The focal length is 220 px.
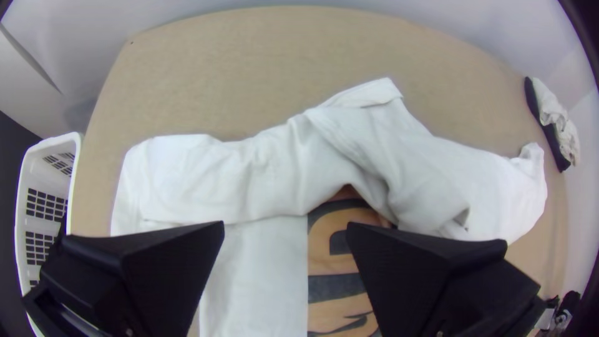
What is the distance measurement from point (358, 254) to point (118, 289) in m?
0.100

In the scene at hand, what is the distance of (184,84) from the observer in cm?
24.9

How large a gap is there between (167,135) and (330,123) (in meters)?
0.186

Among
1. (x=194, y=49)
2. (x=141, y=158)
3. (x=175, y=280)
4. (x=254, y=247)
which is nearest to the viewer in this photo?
(x=175, y=280)

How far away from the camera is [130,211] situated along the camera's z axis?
0.198 meters

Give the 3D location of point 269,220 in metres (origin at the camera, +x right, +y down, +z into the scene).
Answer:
(-0.014, 0.044, 0.195)

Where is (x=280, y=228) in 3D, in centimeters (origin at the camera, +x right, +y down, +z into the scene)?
(-0.4, 5.1, 19.2)

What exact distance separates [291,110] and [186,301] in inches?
8.24

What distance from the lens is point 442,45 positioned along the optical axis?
0.277 m

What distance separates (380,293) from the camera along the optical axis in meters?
0.073

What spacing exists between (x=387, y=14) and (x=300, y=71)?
0.281 metres

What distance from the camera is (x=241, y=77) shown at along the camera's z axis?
0.248 metres

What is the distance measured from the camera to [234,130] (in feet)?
0.744

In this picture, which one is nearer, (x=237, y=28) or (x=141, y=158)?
(x=141, y=158)

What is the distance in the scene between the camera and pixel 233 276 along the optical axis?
0.592ft

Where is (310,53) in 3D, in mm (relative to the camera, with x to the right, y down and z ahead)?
(35, -161, 258)

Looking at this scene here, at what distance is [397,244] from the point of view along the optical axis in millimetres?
66

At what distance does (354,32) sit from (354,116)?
0.210 metres

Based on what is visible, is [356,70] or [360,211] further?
[356,70]

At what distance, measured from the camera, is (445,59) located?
26.5 centimetres

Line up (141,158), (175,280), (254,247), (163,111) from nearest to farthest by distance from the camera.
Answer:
(175,280), (254,247), (141,158), (163,111)

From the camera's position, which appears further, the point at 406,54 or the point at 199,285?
the point at 406,54

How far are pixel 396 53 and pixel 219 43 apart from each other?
0.271 meters
